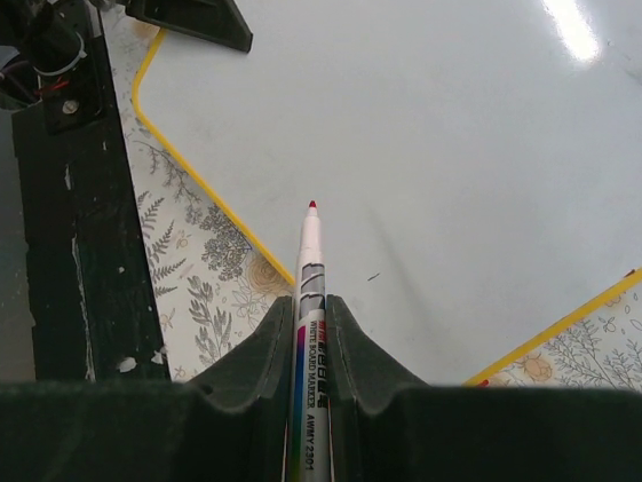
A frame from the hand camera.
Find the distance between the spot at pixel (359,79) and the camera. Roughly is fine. It's 11 inches away.
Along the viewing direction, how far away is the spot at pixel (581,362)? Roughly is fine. About 13 inches from the camera.
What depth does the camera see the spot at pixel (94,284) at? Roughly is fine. Maybe 17 inches.
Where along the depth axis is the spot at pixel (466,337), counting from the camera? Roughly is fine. It's roughly 12 inches from the lens.
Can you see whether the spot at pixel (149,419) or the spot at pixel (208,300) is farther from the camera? The spot at pixel (208,300) is farther.
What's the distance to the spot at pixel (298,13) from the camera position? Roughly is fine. 12 inches.
